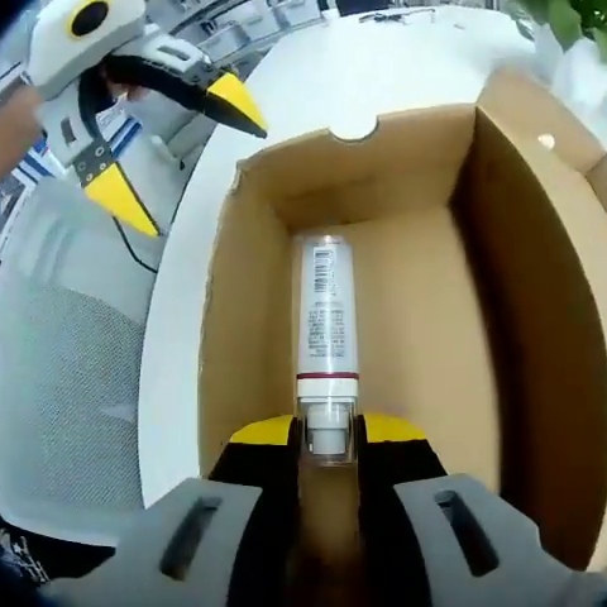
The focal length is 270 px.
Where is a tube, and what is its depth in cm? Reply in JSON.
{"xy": [328, 376], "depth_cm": 11.7}
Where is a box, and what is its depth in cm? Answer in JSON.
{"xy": [521, 323], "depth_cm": 12.0}
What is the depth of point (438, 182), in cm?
16.6
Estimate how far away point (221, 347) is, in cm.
11.2
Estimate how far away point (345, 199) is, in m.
0.18
